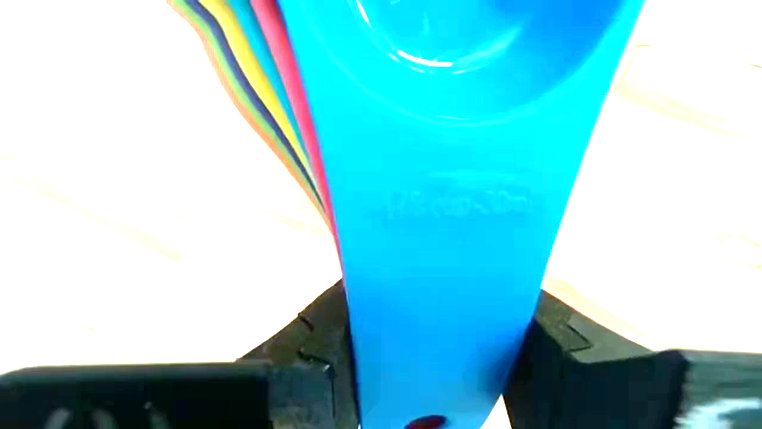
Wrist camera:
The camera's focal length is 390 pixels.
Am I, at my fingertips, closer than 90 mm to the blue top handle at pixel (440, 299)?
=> Yes.
